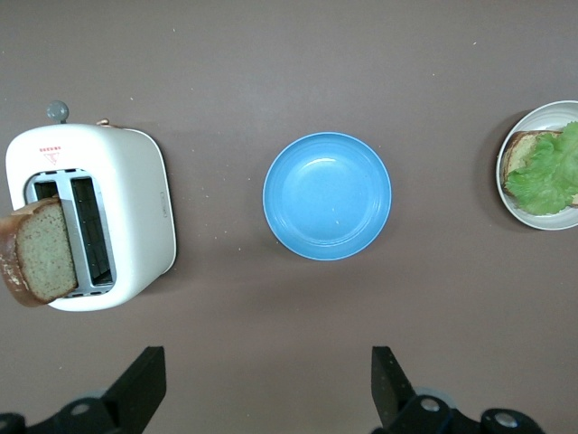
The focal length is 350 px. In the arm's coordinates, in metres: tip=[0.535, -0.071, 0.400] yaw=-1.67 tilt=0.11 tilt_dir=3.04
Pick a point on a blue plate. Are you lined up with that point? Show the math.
Blue plate: pixel (328, 185)
Where the gripper would land: (285, 209)
Offset right in the image ≈ 0.069 m
Offset up in the image ≈ 0.036 m
Image right, in the arm's axes = (cos(yaw), sin(yaw)) = (cos(-1.67), sin(-1.67)) = (-0.099, -0.995)
Image up, in the arm's axes = (-sin(yaw), cos(yaw)) = (0.995, -0.099)
Move = offset right · image right + offset up · image up = 0.069 · (-0.099, -0.995) + 0.036 · (0.995, -0.099) = (0.029, -0.072) m
New position = tip + move = (0.535, -0.071) + (0.029, -0.072) = (0.564, -0.143) m
Distance to move = √(0.029² + (-0.072)²) = 0.078 m
Lined up (within 0.02 m)? 0.078 ≥ 0.02, so no
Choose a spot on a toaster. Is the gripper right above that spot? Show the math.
Toaster: pixel (105, 171)
Where the gripper would land: (285, 209)
Offset right in the image ≈ -0.198 m
Offset up in the image ≈ 0.075 m
Image right, in the arm's axes = (cos(yaw), sin(yaw)) = (cos(-1.67), sin(-1.67)) = (-0.099, -0.995)
Image up, in the arm's axes = (-sin(yaw), cos(yaw)) = (0.995, -0.099)
Move = offset right · image right + offset up · image up = -0.198 · (-0.099, -0.995) + 0.075 · (0.995, -0.099) = (0.094, 0.190) m
New position = tip + move = (0.535, -0.071) + (0.094, 0.190) = (0.629, 0.119) m
Distance to move = √(0.094² + 0.190²) = 0.212 m
Lined up (within 0.02 m)? 0.212 ≥ 0.02, so no
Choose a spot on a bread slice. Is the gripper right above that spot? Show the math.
Bread slice: pixel (37, 266)
Where the gripper would land: (285, 209)
Offset right in the image ≈ -0.253 m
Offset up in the image ≈ -0.018 m
Image right, in the arm's axes = (cos(yaw), sin(yaw)) = (cos(-1.67), sin(-1.67)) = (-0.099, -0.995)
Image up, in the arm's axes = (-sin(yaw), cos(yaw)) = (0.995, -0.099)
Move = offset right · image right + offset up · image up = -0.253 · (-0.099, -0.995) + (-0.018) · (0.995, -0.099) = (0.007, 0.254) m
New position = tip + move = (0.535, -0.071) + (0.007, 0.254) = (0.542, 0.183) m
Distance to move = √(0.007² + 0.254²) = 0.254 m
Lined up (within 0.02 m)? 0.254 ≥ 0.02, so no
